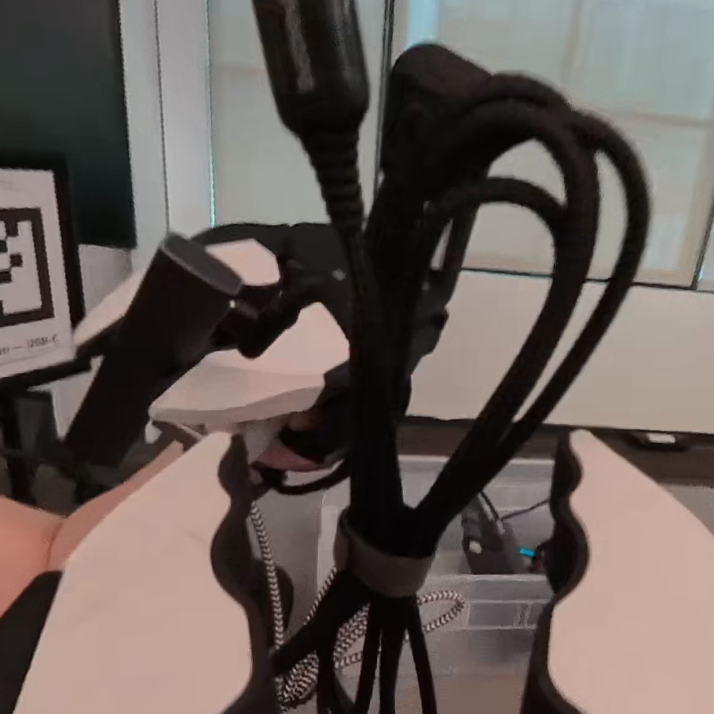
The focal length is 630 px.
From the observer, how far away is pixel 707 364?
121.00 inches

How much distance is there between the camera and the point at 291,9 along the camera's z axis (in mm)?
103

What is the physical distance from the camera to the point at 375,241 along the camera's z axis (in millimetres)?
114

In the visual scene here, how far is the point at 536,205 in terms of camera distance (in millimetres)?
104

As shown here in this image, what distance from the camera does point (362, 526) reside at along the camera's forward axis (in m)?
0.14

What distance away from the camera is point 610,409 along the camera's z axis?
123.06 inches

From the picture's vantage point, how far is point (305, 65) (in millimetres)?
104
